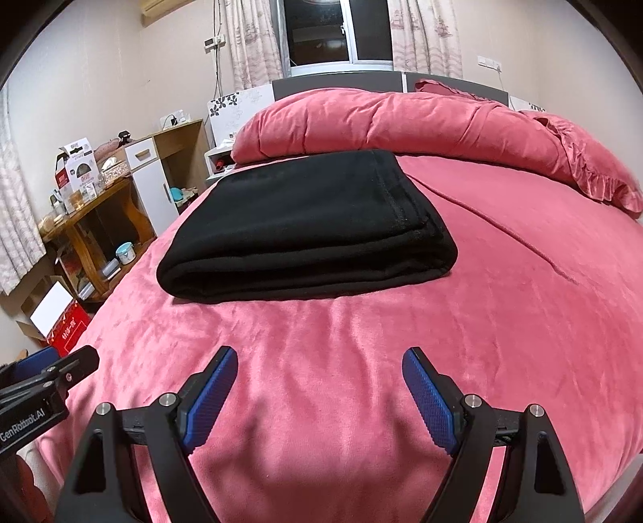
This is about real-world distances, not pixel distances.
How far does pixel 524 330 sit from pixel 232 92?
219.3 cm

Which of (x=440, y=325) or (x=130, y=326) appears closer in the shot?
(x=440, y=325)

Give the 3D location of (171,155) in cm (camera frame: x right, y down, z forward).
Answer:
(-138.7, -114.4, 176.4)

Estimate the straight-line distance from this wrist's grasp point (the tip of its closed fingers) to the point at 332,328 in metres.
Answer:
0.09

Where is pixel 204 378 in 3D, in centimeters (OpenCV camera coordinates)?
(-4.6, 3.9, 8.4)

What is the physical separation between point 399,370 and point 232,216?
23.0 centimetres

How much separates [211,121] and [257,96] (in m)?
0.42

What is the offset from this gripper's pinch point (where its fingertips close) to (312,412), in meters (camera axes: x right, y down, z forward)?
(-0.008, 0.056, 0.028)

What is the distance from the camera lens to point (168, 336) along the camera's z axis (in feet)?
0.73

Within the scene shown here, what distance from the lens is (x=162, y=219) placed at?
1337 millimetres

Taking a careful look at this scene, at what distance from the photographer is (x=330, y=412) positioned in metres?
0.16

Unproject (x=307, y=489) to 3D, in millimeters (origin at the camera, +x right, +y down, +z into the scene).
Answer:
(-9, 131, 114)

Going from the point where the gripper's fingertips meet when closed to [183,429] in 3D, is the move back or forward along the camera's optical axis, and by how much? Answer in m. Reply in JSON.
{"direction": "back", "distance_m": 0.069}

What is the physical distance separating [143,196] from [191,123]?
90.1 centimetres

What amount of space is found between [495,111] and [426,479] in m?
0.89

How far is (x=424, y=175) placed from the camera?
1.510 ft

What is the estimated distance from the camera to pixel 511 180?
460 millimetres

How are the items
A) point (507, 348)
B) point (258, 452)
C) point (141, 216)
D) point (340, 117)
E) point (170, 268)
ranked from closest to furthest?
1. point (258, 452)
2. point (507, 348)
3. point (170, 268)
4. point (340, 117)
5. point (141, 216)

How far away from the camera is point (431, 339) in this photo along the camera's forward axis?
7.45 inches

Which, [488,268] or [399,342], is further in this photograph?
[488,268]

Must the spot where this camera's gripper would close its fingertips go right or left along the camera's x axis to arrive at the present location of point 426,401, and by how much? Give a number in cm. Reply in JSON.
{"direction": "right", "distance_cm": 4.0}

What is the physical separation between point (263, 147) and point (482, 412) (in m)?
0.75

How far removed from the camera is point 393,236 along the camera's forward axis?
216 millimetres

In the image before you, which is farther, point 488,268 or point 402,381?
point 488,268

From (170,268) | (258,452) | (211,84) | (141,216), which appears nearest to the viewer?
(258,452)

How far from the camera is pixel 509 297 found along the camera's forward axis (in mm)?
197

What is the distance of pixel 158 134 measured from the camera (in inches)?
46.87
